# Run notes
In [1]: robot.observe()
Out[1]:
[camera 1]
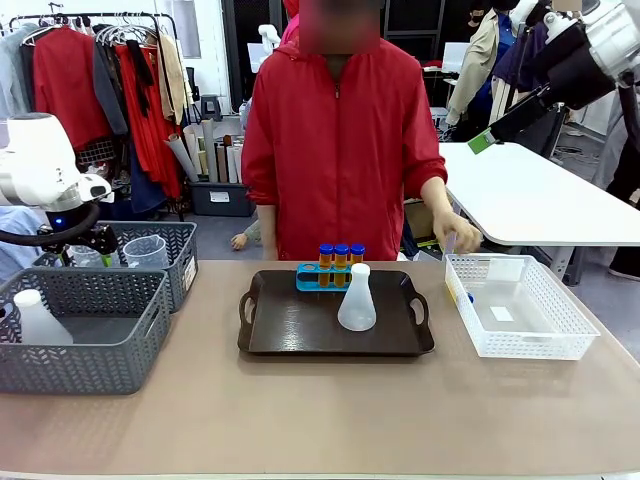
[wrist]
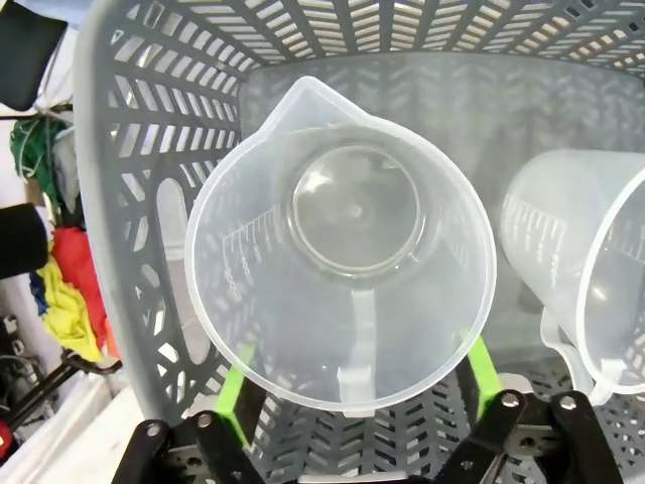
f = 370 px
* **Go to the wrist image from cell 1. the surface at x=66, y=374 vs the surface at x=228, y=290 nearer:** the surface at x=228, y=290
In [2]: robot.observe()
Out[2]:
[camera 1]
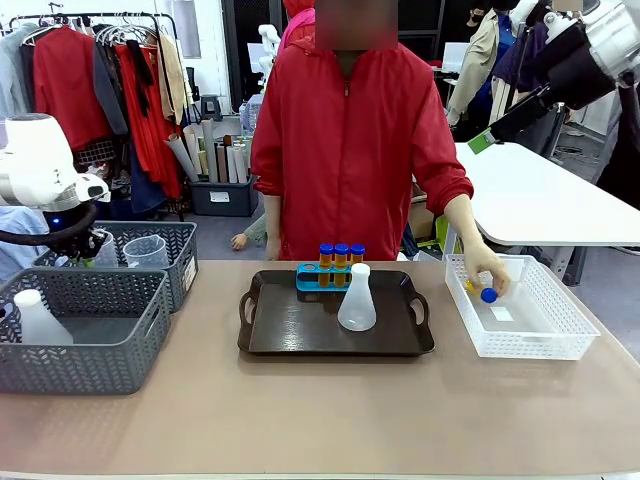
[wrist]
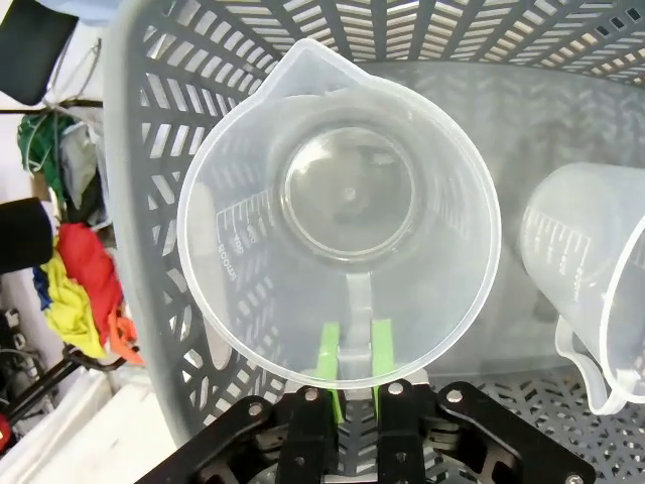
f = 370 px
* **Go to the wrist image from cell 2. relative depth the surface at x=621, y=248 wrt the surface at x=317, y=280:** -0.08 meters
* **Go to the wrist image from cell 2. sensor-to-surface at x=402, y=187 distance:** 0.18 meters
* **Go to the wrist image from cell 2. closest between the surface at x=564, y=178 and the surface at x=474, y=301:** the surface at x=474, y=301
